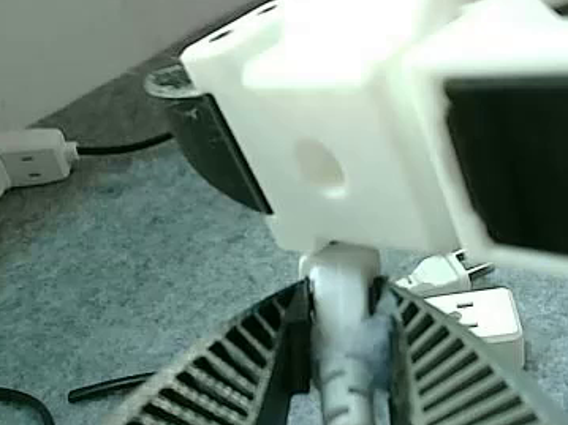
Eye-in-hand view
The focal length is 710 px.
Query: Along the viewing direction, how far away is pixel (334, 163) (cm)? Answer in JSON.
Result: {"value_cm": 11.1}
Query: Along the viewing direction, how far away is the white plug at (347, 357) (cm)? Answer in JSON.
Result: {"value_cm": 12.1}
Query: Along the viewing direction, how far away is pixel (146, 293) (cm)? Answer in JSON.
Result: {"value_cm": 35.7}
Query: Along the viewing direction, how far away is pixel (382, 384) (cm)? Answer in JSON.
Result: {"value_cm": 12.1}
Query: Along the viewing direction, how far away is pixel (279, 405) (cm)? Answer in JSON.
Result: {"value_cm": 11.2}
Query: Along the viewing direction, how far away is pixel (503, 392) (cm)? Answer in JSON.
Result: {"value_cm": 9.4}
